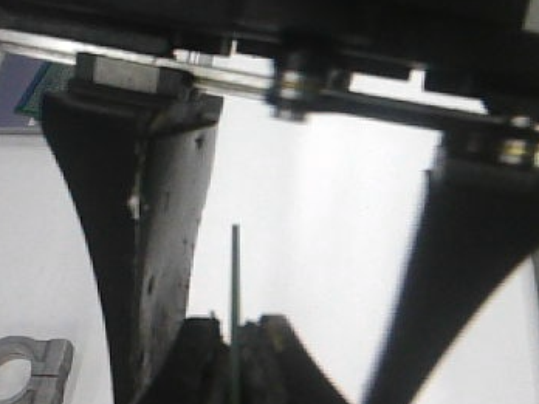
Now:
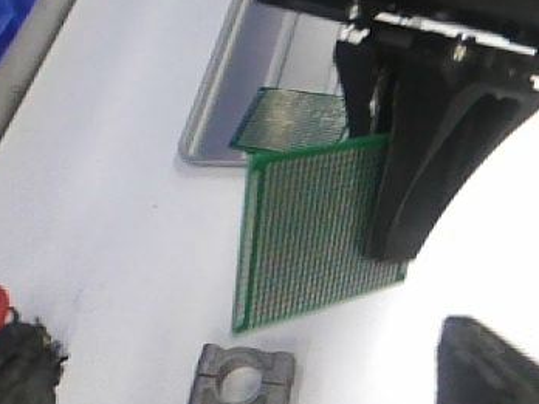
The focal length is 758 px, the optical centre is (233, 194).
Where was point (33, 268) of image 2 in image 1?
out of view
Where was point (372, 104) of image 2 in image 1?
moved
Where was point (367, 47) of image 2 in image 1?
moved
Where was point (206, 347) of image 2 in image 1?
out of view
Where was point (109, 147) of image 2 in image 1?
out of view
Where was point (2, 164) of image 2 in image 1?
out of view
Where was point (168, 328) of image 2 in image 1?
out of view
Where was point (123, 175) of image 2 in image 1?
out of view
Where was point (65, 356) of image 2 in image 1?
out of view
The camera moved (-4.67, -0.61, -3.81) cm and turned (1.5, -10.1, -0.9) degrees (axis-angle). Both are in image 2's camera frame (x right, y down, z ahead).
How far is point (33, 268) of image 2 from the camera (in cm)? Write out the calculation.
In image 1: out of view, so can't triangulate
Depth by eye ≈ 50.3 cm
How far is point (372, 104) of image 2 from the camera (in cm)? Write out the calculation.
In image 1: it moved, so can't triangulate
Depth by eye ≈ 23.5 cm
